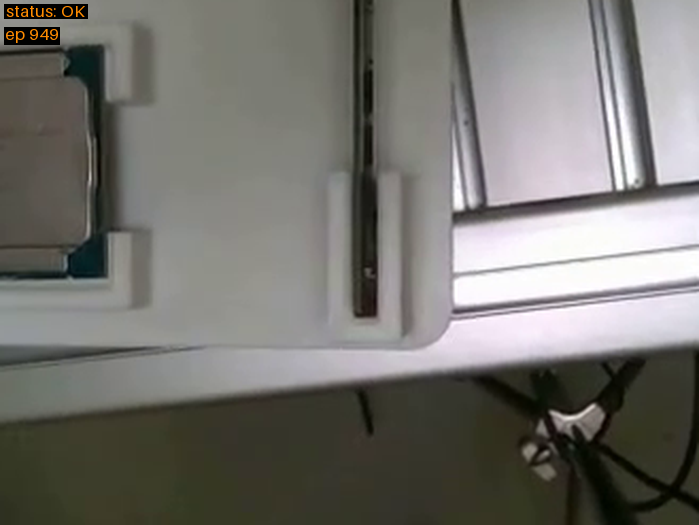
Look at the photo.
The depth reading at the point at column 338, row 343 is 0.194 m.
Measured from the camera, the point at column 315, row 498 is 1.081 m away.
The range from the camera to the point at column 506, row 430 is 1.034 m.
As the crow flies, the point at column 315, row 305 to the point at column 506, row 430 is 0.886 m.
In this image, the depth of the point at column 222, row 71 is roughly 0.194 m.
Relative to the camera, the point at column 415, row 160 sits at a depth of 0.186 m.
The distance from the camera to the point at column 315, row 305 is 0.194 m.
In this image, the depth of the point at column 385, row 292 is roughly 0.171 m.
